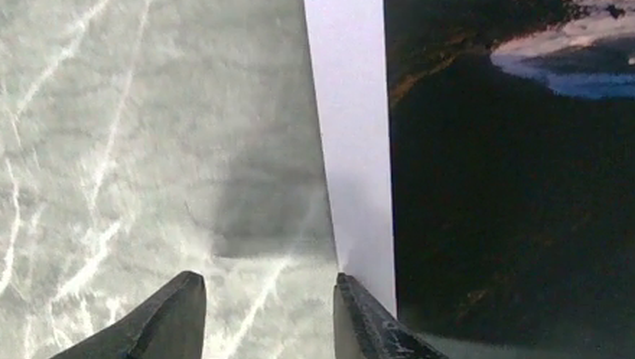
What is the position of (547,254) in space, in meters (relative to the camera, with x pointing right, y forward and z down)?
(0.050, 0.138, 0.017)

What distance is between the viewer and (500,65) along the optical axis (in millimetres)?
122

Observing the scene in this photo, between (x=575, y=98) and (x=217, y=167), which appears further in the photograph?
(x=217, y=167)

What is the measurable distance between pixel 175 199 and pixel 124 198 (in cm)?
1.4

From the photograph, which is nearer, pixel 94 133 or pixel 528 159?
pixel 528 159

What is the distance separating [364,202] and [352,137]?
16 mm

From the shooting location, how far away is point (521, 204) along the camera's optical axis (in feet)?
0.440

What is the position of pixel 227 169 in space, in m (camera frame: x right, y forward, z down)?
(-0.021, 0.147, -0.002)

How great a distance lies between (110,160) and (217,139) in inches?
1.19

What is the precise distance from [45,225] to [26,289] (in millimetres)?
27

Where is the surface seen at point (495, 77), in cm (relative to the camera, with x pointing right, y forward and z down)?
(3.5, 12.4, -2.0)

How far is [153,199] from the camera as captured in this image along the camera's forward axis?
0.156 m

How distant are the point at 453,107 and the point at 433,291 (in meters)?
0.047

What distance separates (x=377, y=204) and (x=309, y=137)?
0.071 ft

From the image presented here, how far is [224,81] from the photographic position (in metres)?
0.137

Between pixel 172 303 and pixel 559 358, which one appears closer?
pixel 172 303

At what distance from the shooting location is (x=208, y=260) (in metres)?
0.161

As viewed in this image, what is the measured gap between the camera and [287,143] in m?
0.140

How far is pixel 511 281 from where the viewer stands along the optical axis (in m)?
0.143

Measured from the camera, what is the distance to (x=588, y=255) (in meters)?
0.136

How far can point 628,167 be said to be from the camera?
12.5cm
